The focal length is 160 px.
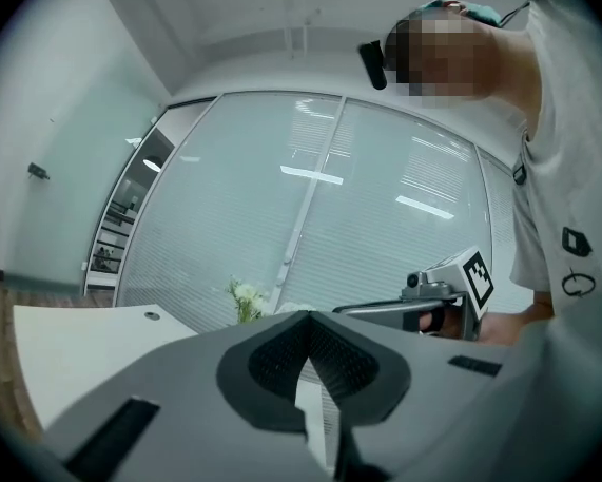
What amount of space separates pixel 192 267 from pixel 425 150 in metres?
1.53

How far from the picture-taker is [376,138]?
2.666ft

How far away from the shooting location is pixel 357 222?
2.311ft

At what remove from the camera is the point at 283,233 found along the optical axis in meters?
0.72

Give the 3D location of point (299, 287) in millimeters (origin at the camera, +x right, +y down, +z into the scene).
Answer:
(-5, 197, 661)

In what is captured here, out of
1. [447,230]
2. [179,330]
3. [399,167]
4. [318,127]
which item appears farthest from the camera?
[318,127]

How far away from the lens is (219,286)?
0.69 meters

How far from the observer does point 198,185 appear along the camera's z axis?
84.8 cm

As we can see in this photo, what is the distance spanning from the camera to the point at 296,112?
36.15 inches

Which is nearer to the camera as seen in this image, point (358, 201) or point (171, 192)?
point (358, 201)

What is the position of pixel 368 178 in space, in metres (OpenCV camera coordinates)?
(0.348, -0.324, 0.752)

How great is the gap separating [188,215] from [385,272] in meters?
1.07

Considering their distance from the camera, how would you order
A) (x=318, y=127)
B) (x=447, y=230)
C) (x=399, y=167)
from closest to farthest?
(x=447, y=230)
(x=399, y=167)
(x=318, y=127)

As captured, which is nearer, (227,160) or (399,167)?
(399,167)

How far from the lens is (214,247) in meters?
0.74

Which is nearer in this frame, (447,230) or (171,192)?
(447,230)

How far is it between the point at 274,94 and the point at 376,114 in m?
0.82

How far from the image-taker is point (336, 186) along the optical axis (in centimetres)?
75.6

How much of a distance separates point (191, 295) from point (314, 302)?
1.997 ft

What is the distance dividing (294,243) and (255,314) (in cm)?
33.9

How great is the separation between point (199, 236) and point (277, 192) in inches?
18.52

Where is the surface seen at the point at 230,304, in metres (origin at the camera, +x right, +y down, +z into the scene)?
(-0.322, 0.287, 0.670)

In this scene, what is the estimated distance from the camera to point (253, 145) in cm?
87.5
